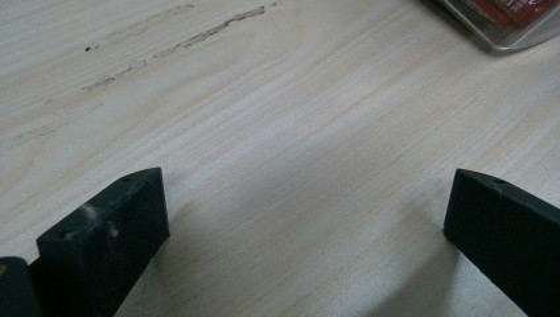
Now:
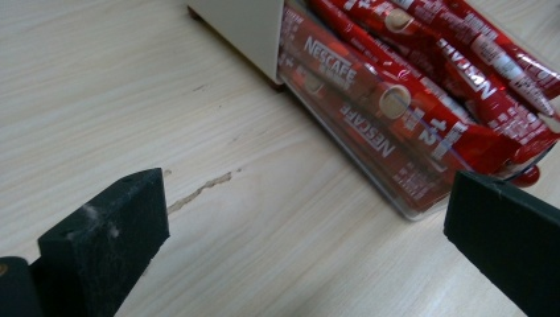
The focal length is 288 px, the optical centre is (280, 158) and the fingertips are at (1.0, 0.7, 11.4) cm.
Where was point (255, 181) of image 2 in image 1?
[294, 15]
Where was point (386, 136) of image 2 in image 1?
out of view
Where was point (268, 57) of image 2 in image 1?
out of view
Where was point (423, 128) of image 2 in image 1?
out of view
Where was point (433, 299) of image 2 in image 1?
[527, 140]
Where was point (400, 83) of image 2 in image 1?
out of view
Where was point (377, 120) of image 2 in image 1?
out of view
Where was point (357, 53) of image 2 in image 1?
out of view
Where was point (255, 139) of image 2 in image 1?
out of view
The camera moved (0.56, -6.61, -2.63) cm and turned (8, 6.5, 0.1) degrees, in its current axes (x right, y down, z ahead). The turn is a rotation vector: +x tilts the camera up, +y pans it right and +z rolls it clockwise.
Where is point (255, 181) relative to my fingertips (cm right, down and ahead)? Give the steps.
Same point in image 1: (294, 15)
Lens distortion: small
Without the rotation = (294, 15) rotated by (-8, -6.5, -0.1) degrees = (261, 62)
Disparity in y = 62 − 181 = -119 px
Pixels from centre = 62 − 158 = -96 px
Depth = (focal length × move down − pixels from centre × move ahead) ÷ disparity = (288 × (-6.61) − (-96) × (-2.63)) ÷ (-119) = (-1903.68 − 252.48) ÷ (-119) = -2156.16 ÷ (-119) = 18.1 cm
Right of the camera = (x − centre x) × depth ÷ focal length = (255 − 280) × 18.1 ÷ 288 = -1.6 cm
Down from the camera = (y − centre y) × depth ÷ focal length = (181 − 158) × 18.1 ÷ 288 = 1.4 cm
Offset = (right, down, depth) − fingertips = (-1.6, 1.4, 18.1) − (1.0, 0.7, 11.4) = (-2.6, 0.7, 6.7) cm
Is that point where the fingertips would close? no
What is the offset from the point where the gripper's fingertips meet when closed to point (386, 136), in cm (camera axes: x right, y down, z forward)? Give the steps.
Same point in image 1: out of view, so can't triangulate
Estimated depth ≈ 16.1 cm
Right of the camera = (x − centre x) × depth ÷ focal length = (386 − 280) × 16.1 ÷ 288 = 5.9 cm
Down from the camera = (y − centre y) × depth ÷ focal length = (136 − 158) × 16.1 ÷ 288 = -1.2 cm
Offset = (right, down, depth) − fingertips = (5.9, -1.2, 16.1) − (1.0, 0.7, 11.4) = (4.9, -1.9, 4.7) cm
Is that point where the fingertips would close? no
